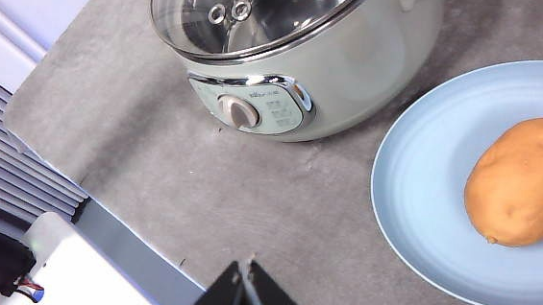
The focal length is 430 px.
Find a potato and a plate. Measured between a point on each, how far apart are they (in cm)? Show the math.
Potato: pixel (504, 189), depth: about 27.9 cm
Plate: pixel (430, 152), depth: about 36.5 cm
Difference in the image plane: about 3.3 cm
Depth difference = 36.5 - 27.9 = 8.6 cm
Total distance = sqrt(difference in the image plane^2 + depth difference^2) = sqrt(3.3^2 + 8.6^2) = 9.2 cm
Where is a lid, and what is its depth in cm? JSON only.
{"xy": [215, 8], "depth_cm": 44.8}
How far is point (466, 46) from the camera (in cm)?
40.2
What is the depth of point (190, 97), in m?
0.550
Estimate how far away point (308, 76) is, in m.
0.335
